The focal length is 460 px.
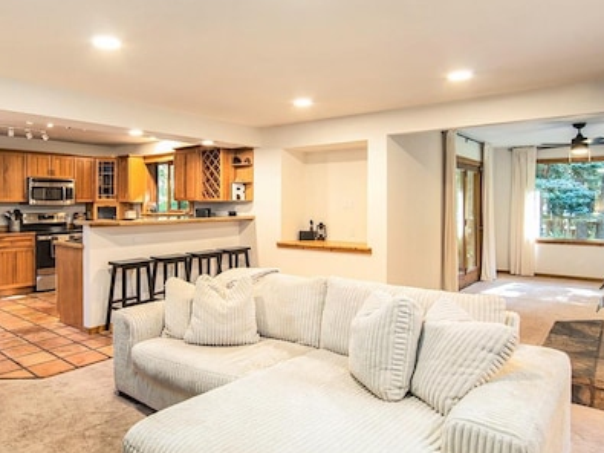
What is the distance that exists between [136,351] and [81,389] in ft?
2.68

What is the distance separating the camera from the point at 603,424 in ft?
10.6

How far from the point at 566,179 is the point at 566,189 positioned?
6.4 inches

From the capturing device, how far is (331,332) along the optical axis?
2.91 m

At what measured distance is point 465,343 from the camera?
2.16 metres

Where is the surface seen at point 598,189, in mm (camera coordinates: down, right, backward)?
(-653, 4971, -8361)

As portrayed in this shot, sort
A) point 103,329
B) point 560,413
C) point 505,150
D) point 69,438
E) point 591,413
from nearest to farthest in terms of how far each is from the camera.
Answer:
point 560,413 → point 69,438 → point 591,413 → point 103,329 → point 505,150

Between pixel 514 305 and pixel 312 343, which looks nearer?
pixel 312 343

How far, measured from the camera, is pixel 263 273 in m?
3.44

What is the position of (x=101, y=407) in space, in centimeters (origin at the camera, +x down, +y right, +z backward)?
(123, -137, -308)

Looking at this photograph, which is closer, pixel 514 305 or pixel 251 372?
pixel 251 372

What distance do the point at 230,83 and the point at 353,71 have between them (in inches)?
41.7

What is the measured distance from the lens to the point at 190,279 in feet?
19.0

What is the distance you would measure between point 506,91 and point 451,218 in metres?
2.53

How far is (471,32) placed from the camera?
113 inches

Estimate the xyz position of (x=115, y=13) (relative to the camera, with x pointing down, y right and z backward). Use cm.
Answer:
(-115, -101, -237)

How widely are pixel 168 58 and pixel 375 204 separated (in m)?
3.00

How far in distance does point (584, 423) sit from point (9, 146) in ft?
24.9

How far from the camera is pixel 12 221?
6498 millimetres

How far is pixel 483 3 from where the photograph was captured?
96.4 inches

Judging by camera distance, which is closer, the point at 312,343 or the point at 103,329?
the point at 312,343

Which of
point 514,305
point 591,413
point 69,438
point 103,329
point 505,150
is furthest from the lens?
point 505,150

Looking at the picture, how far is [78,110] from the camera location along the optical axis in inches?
162
